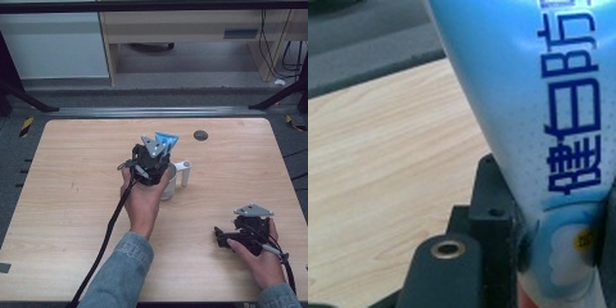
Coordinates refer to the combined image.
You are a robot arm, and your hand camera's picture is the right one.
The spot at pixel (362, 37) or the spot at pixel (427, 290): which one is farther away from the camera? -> The spot at pixel (362, 37).
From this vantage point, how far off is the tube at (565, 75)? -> 70 millimetres.
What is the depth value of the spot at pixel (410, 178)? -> 315 millimetres.
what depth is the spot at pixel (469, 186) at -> 301 millimetres.
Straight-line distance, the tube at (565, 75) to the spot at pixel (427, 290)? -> 41 millimetres.
